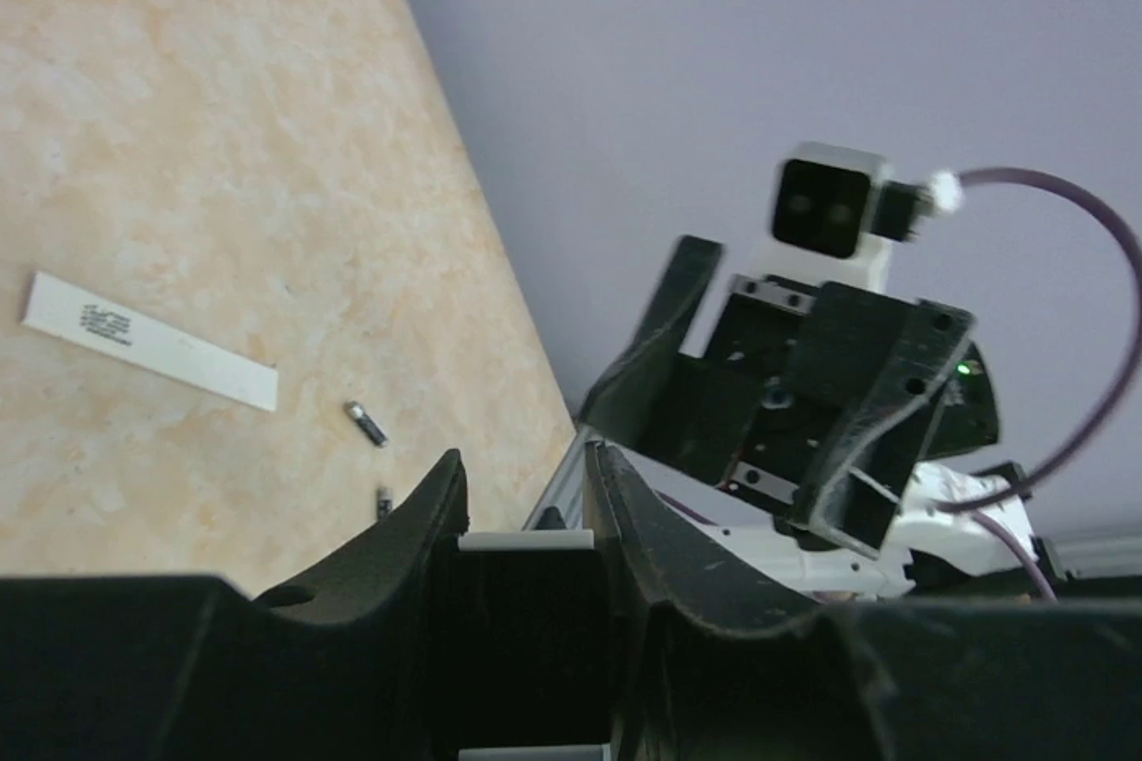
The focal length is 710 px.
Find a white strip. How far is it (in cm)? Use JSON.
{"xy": [80, 317], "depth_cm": 34.2}
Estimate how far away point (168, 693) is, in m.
0.030
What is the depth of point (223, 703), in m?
0.032
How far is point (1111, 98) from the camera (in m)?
0.652
